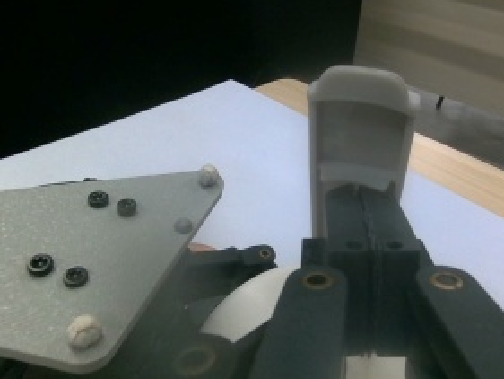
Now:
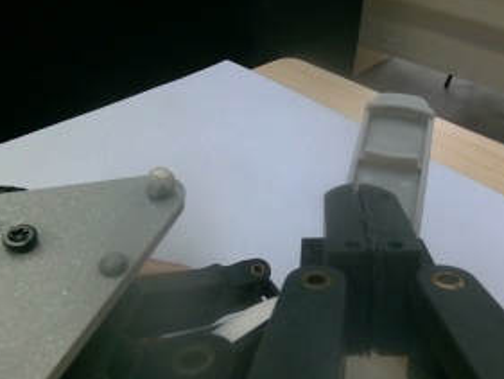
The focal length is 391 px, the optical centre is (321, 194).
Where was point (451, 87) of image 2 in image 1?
[442, 107]
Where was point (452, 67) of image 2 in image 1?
[444, 89]
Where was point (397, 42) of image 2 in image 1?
[390, 63]
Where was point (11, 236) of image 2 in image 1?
[121, 205]
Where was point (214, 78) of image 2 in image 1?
[218, 96]
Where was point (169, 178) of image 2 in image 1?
[215, 172]
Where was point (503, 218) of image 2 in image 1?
[477, 225]
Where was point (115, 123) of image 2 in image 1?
[129, 135]
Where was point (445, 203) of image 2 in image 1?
[427, 212]
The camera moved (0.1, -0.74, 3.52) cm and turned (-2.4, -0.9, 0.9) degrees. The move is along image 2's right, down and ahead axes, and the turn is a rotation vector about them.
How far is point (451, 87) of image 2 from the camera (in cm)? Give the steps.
Same point in image 1: (442, 107)
Lens distortion: small
With the camera's turn undone = (442, 107) rotated by (2.4, 0.9, -0.9) degrees = (449, 87)
Disparity in x = 449 - 451 = -2 px, too small to triangulate
Depth ≈ 188.5 cm
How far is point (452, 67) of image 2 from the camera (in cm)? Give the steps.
Same point in image 1: (444, 89)
Lens distortion: small
With the camera's turn undone = (444, 89) rotated by (2.4, 0.9, -0.9) degrees = (451, 69)
Disparity in y = 69 - 67 = 2 px, too small to triangulate
Depth ≈ 139.9 cm
